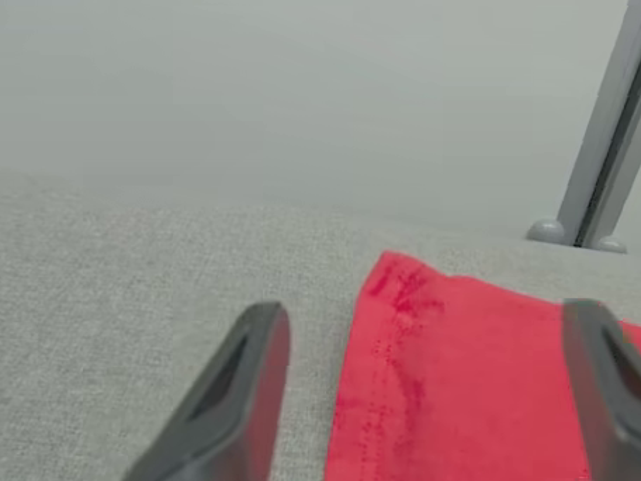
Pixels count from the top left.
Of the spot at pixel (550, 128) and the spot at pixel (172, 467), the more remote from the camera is the spot at pixel (550, 128).
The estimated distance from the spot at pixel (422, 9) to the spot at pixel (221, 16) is 18.5 cm.
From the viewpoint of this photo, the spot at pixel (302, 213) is 39.9 cm away.
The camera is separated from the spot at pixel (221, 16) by 66.3 cm.
